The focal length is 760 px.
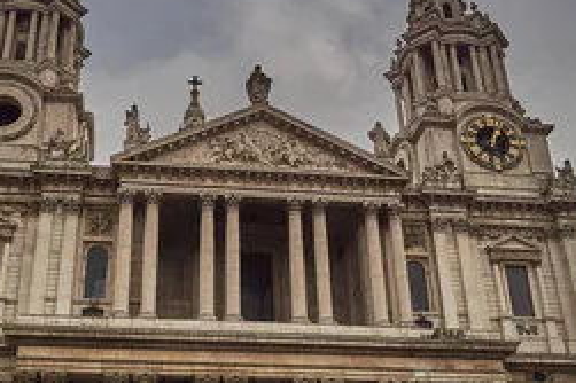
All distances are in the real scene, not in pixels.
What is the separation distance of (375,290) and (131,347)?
1110cm

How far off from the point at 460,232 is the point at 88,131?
21.8 metres

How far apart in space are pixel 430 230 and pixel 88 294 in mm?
16459

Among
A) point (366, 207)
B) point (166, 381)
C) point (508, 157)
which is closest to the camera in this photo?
point (166, 381)

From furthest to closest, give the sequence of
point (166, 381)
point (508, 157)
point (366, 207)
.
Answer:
point (508, 157), point (366, 207), point (166, 381)

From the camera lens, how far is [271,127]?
36.6 m

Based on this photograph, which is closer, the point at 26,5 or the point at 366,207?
the point at 366,207

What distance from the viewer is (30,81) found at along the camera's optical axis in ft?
126

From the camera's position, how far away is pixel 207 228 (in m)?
32.9

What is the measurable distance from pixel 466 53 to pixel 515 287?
1611 centimetres

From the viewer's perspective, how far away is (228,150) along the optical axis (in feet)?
116

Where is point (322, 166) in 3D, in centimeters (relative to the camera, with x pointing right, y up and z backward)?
(154, 110, -3578)

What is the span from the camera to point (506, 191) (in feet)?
131

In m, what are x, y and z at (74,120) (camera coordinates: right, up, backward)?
(-10.95, 3.60, -38.65)

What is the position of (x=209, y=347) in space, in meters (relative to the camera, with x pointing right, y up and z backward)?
(-3.03, -6.04, -28.69)

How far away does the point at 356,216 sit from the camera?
36.0m

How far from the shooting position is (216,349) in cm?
2874

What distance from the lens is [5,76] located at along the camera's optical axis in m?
38.5

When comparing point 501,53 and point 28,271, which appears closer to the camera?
point 28,271

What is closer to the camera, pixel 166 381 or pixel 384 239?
pixel 166 381

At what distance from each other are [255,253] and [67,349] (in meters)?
12.6

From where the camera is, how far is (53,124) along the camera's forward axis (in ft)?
124

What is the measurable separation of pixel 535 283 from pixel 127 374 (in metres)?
20.6
